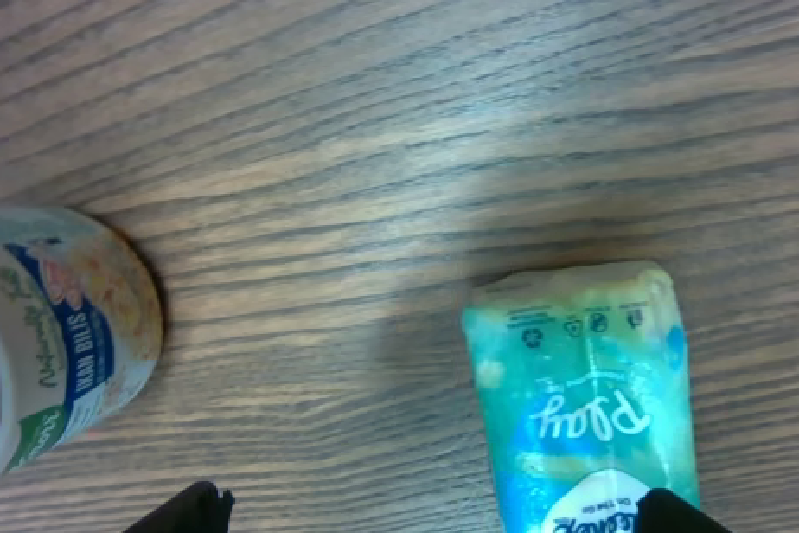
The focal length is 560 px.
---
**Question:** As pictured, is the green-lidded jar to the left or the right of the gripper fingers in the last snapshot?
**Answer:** left

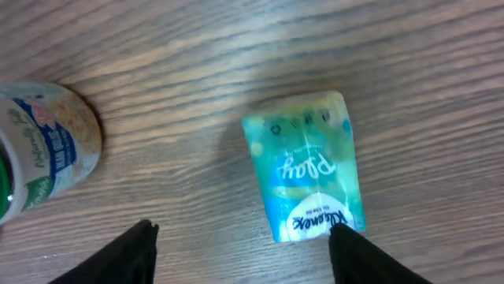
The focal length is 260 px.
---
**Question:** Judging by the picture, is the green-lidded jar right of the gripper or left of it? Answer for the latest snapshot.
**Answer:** left

